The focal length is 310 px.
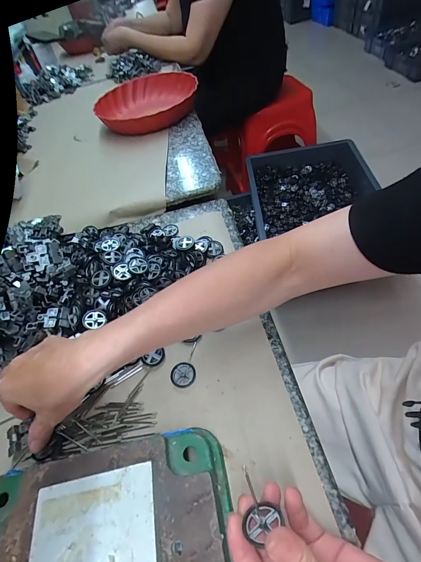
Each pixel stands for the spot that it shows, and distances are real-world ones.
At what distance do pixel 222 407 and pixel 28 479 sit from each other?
0.183 meters

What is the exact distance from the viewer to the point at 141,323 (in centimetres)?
26.3

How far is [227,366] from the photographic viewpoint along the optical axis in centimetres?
34.0

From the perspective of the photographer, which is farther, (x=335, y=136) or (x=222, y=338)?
(x=335, y=136)

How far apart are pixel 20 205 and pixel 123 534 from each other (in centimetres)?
59.5

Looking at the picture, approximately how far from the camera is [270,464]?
0.275m

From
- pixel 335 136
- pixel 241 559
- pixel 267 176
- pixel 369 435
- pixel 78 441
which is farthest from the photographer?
pixel 335 136

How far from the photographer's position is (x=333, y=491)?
0.257 metres

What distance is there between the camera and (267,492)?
0.217m

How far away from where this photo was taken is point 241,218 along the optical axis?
1128 mm

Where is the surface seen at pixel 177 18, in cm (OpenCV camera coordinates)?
(-12.1, -96.5, 112.4)

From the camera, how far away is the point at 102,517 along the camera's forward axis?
22.7cm

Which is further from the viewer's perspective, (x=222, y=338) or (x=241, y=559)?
(x=222, y=338)

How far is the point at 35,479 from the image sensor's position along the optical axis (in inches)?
10.27

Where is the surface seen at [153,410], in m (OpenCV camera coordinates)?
(-0.061, 0.137, 0.323)

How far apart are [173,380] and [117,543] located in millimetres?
143

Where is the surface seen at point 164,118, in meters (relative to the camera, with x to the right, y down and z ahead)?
(-0.098, -0.342, 0.644)

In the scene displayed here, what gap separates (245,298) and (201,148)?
413 mm

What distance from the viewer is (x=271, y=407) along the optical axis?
30.4 cm

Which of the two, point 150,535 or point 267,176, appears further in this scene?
point 267,176

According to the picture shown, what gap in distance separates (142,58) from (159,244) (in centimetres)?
78.7

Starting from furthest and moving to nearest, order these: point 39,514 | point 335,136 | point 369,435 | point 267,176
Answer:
1. point 335,136
2. point 267,176
3. point 369,435
4. point 39,514

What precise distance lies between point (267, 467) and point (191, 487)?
0.075 m
